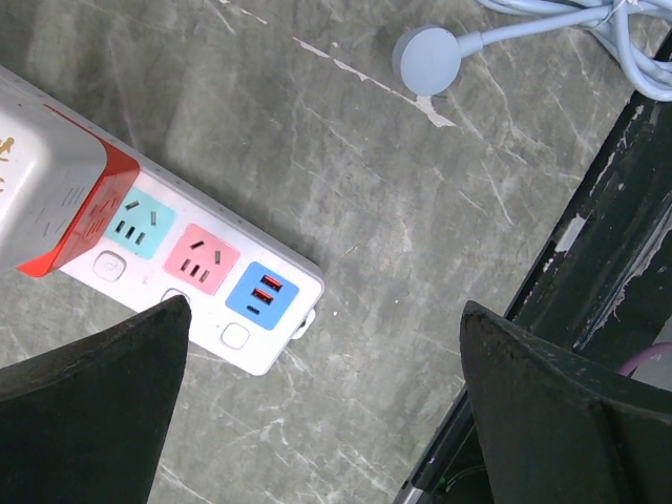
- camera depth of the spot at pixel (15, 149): 13.6 cm
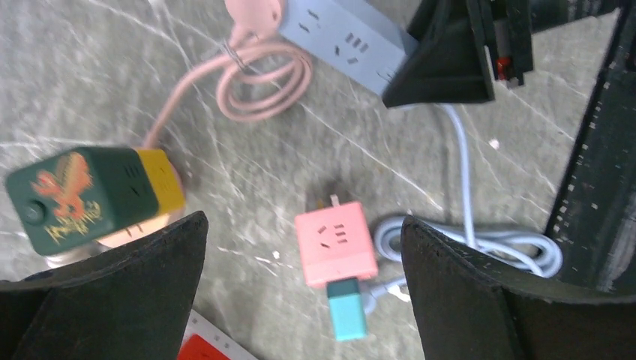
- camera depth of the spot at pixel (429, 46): 19.8 cm
